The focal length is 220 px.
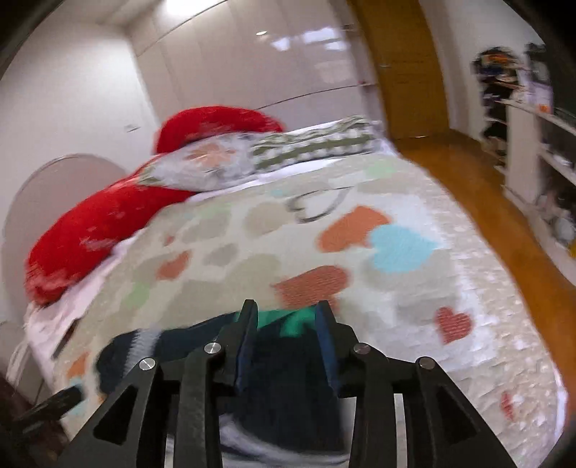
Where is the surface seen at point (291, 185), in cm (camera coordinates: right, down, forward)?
(1.8, -15.1, 52.0)

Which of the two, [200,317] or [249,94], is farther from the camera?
[249,94]

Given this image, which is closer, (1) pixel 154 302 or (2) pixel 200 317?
(2) pixel 200 317

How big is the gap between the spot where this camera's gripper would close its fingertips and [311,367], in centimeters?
6.6

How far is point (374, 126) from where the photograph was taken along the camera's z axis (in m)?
0.534

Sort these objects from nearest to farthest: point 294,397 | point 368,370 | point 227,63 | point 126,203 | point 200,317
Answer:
point 368,370, point 294,397, point 200,317, point 126,203, point 227,63

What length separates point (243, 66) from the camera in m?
1.471

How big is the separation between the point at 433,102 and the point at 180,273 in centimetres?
300.2

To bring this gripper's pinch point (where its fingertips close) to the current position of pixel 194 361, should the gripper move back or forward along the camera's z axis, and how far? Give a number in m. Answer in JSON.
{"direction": "back", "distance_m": 0.063}

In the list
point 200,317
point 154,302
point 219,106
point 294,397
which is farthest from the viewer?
point 219,106

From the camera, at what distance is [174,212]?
0.655 meters

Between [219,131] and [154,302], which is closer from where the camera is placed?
[154,302]

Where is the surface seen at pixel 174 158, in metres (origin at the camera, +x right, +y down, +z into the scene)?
(-0.392, -0.320, 0.673)

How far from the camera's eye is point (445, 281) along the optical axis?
0.198 m

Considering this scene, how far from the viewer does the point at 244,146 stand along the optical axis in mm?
779

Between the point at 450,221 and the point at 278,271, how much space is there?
26.9cm

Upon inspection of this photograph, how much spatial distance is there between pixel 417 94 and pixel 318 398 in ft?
9.563

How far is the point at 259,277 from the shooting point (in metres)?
0.308

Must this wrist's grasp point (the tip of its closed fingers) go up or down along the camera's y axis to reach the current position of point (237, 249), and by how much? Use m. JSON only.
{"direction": "up", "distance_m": 0.034}

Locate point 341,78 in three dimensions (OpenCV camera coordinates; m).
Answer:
(0.494, -1.470, 1.455)

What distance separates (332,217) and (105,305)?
1.748 feet

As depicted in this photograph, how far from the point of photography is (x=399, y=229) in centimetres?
27.6

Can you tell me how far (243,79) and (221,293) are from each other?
205.6 cm

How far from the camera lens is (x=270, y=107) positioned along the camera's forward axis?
5.667 ft

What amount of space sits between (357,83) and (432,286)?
200.6 cm

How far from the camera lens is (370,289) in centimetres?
22.9

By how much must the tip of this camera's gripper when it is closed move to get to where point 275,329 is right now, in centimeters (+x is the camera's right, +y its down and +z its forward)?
(-0.9, 3.7, 6.2)
